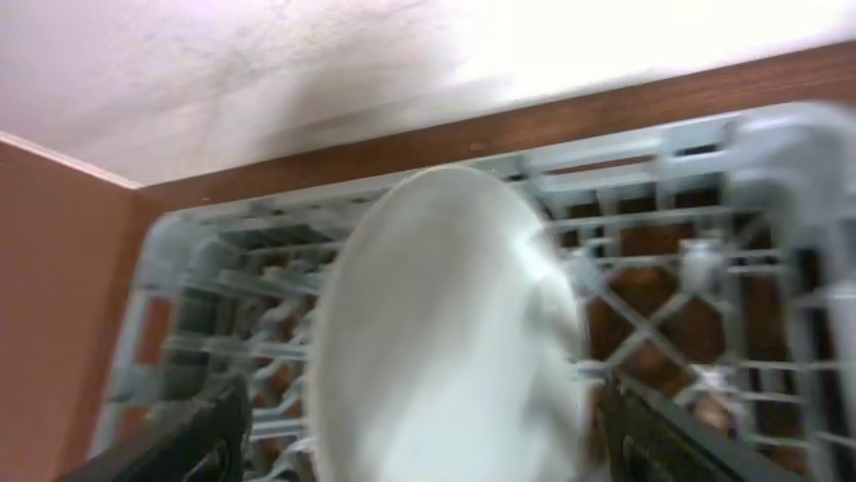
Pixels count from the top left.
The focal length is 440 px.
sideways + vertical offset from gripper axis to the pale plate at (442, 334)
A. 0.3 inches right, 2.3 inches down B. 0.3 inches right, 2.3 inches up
A.

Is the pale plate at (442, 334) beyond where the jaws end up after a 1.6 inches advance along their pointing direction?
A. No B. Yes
B.

